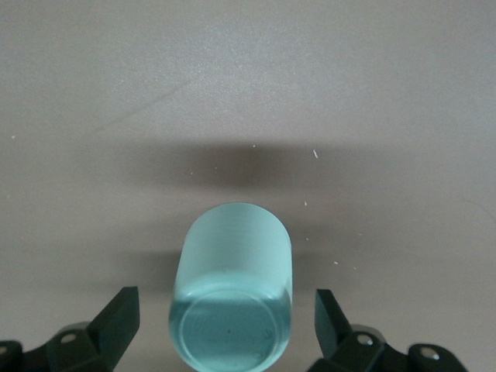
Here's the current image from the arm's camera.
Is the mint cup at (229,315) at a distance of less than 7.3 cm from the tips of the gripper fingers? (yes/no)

Yes

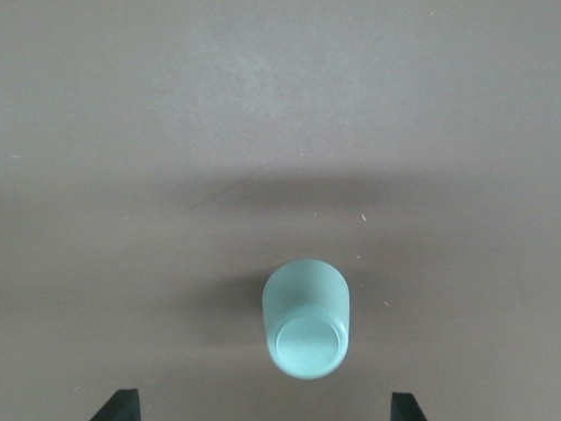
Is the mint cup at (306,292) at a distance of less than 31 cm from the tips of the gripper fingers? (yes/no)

Yes

